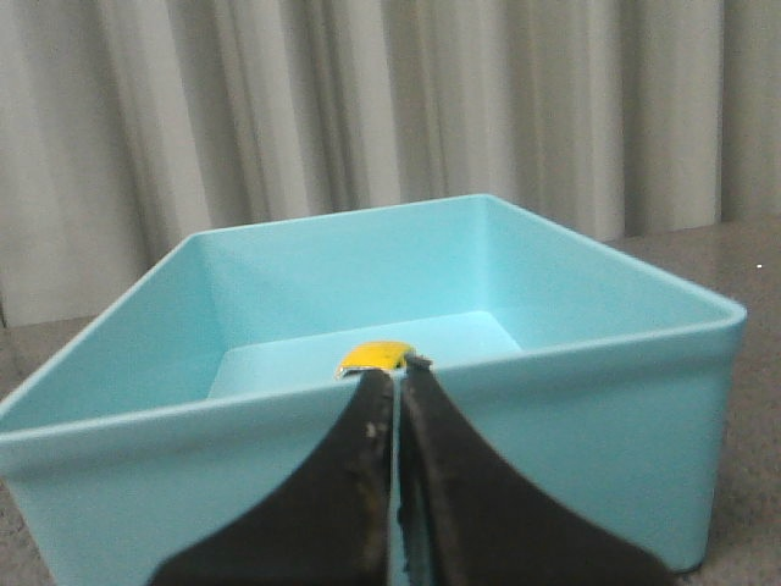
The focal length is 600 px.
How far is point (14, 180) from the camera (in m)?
0.601
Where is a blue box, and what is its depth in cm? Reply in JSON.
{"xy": [583, 357], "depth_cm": 18.0}
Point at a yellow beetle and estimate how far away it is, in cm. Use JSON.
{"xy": [386, 354], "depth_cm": 32.8}
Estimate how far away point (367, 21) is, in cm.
60.1
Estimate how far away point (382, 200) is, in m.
0.660
